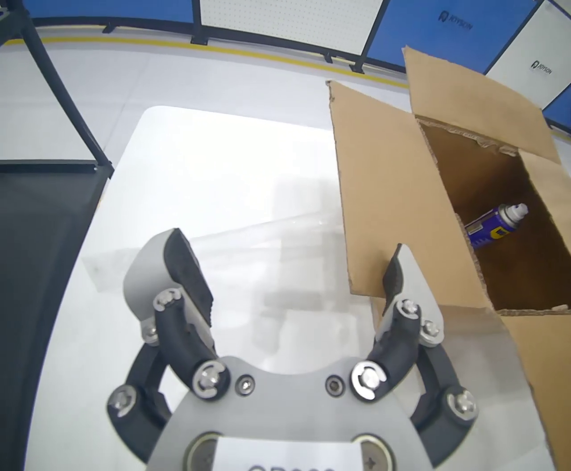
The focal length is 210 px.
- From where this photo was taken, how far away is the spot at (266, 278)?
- 28.6 cm
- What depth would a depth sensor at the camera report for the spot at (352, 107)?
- 20.3 cm
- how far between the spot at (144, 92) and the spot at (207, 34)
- 88.6 cm
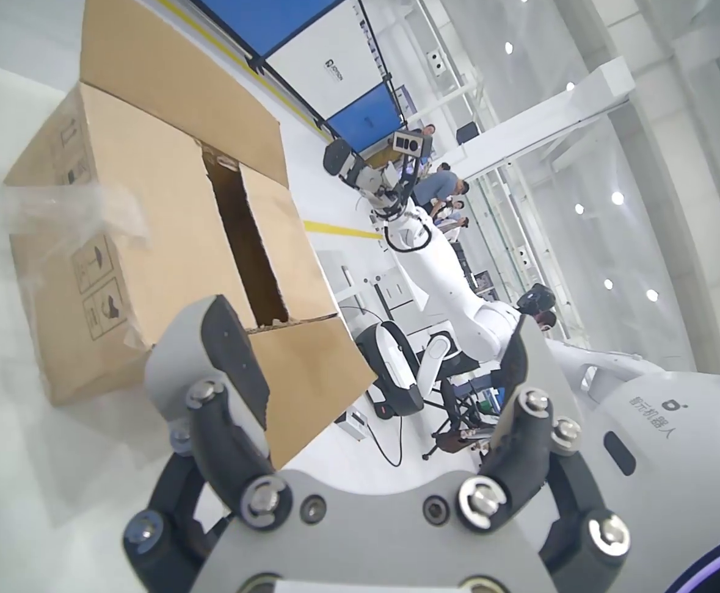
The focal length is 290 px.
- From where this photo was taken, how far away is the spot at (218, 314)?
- 10.0 cm
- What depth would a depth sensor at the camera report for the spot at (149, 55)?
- 28.6 cm
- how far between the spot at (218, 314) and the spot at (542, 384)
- 10.7 cm
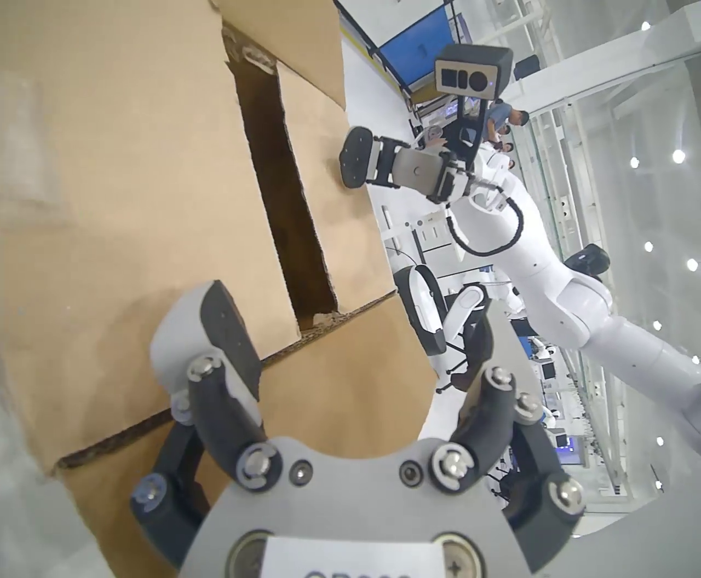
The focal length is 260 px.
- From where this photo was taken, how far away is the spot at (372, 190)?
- 239.5 cm
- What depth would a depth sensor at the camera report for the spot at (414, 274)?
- 195.9 cm
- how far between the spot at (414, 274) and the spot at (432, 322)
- 38.0 cm
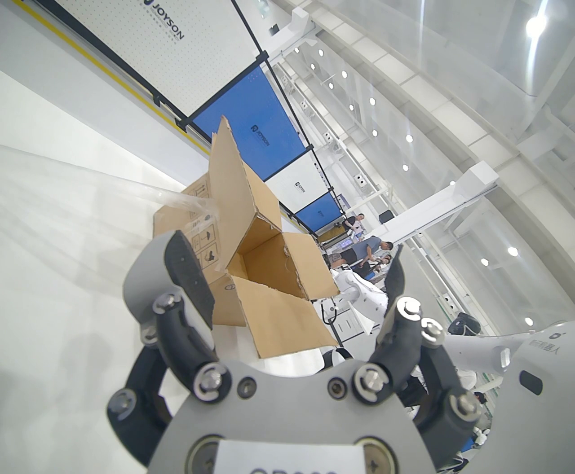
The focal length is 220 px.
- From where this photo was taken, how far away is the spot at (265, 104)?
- 249.3 cm
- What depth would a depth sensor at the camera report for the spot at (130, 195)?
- 42.8 cm
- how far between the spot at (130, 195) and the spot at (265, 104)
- 253.8 cm
